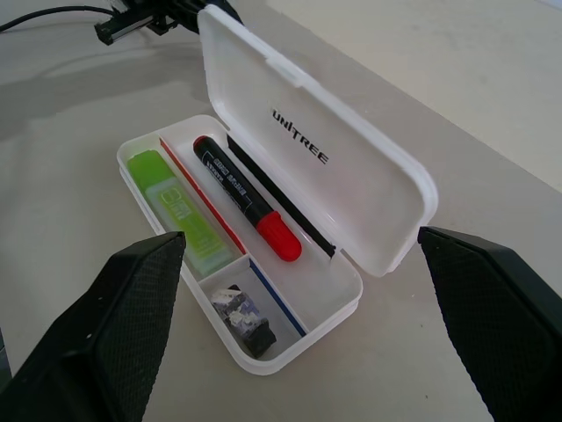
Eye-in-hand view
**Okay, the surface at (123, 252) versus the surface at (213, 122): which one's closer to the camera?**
the surface at (123, 252)

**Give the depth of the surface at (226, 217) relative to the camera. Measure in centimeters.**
approximately 27 cm

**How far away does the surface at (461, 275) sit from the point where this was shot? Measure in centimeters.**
approximately 8 cm

